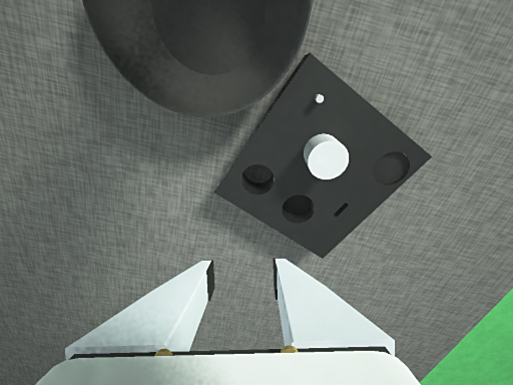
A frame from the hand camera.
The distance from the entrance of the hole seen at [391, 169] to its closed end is 0.5 centimeters.
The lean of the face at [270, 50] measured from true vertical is 54°.
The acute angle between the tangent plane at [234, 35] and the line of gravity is 90°.
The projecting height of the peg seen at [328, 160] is 3.1 centimeters.
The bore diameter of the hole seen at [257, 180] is 4.0 centimeters.
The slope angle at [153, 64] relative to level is 40°.
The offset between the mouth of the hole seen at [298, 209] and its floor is 2.3 centimeters.
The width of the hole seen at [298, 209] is 4.1 centimeters.
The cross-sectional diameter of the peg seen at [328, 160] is 4.0 centimeters.
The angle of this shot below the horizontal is 64°.
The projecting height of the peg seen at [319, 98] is 1.0 centimeters.
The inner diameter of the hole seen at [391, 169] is 4.1 centimeters.
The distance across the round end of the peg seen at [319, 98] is 0.7 centimeters.
